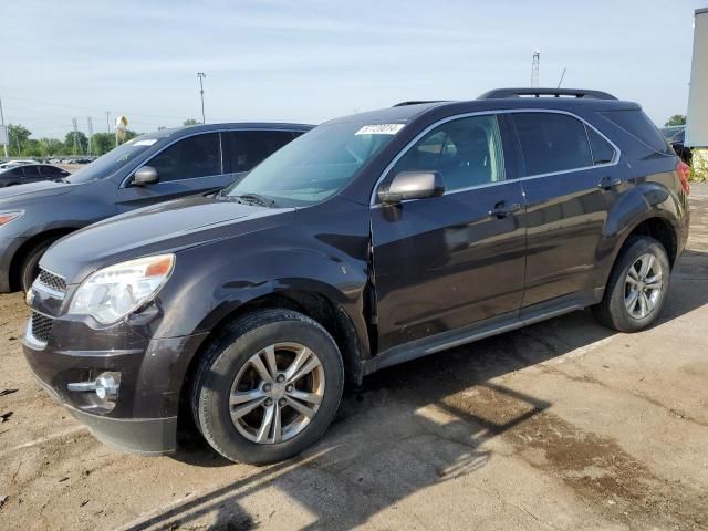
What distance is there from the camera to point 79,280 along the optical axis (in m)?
2.78

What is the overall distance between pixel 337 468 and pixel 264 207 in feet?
4.77

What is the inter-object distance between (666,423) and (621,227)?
1.60 meters

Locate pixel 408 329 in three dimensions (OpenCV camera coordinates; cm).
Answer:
(32, 37, 342)

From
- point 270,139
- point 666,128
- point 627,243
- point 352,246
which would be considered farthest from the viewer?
point 666,128

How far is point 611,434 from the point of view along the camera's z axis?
3.20 metres

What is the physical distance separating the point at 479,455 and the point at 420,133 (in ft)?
6.11

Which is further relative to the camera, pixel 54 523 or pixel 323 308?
pixel 323 308

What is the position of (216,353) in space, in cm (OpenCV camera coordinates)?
(-64, 41, 273)

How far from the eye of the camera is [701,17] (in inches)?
648

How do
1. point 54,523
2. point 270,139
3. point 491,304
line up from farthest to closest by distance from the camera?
point 270,139 > point 491,304 > point 54,523

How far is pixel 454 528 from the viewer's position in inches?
96.8

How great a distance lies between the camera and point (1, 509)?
8.84ft

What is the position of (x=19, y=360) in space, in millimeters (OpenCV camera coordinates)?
(-2591, 732, 4551)

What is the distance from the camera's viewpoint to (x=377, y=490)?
2729 millimetres

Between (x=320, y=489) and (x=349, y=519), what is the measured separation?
0.27 meters

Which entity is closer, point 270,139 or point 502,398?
point 502,398

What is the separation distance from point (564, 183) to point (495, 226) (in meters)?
0.78

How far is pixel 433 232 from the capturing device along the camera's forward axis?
11.2 feet

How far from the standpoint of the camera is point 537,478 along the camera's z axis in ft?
9.19

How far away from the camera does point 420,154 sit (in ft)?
11.6

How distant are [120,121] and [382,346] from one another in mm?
13142
